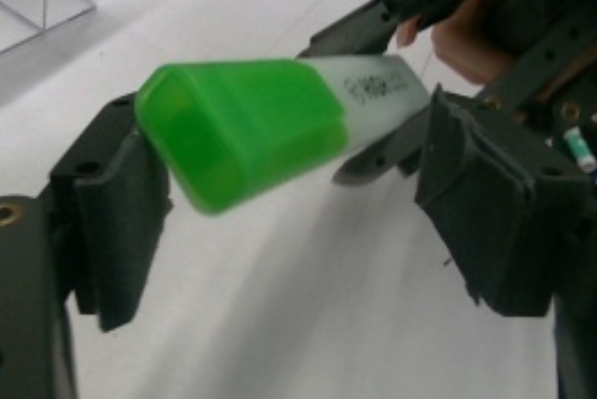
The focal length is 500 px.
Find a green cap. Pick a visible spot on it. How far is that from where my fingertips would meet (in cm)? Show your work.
Where the fingertips would meet: at (284, 154), depth ≈ 10.8 cm
Green cap: at (247, 131), depth ≈ 8.7 cm
Forward = object depth - fingertip depth = 8.7 - 10.8 = -2.1 cm
Right of the fingertips ≈ -0.7 cm
Down from the fingertips ≈ -0.3 cm
Straight-line distance = √(forward² + right² + down²) = √((-2.1)² + (-0.7)² + (-0.3)²) = 2.2 cm
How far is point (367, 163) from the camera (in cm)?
14.0
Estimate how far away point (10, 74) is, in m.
0.22
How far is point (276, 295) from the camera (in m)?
0.20
